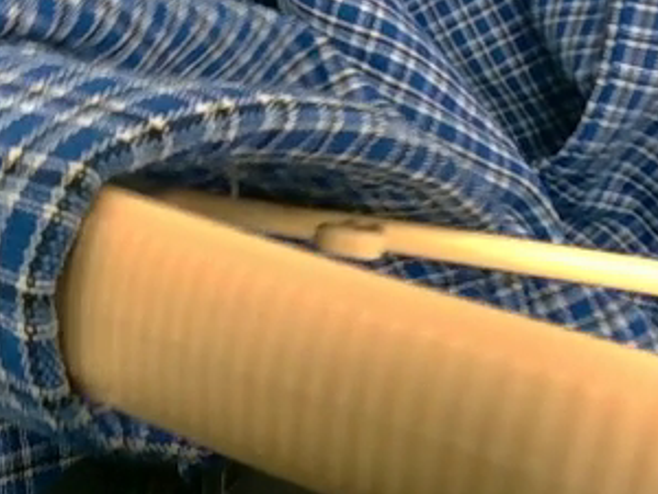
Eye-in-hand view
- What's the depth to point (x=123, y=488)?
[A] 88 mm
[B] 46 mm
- [A]
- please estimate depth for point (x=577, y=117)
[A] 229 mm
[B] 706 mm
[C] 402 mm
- [A]
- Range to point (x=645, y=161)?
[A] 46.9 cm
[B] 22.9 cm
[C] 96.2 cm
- [B]
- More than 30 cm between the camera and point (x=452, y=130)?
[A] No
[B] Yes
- [A]
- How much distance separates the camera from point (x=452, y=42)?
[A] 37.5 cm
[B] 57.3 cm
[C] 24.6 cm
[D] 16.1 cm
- [C]
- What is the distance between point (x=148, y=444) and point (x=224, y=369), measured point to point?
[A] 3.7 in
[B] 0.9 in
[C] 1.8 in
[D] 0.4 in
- [B]
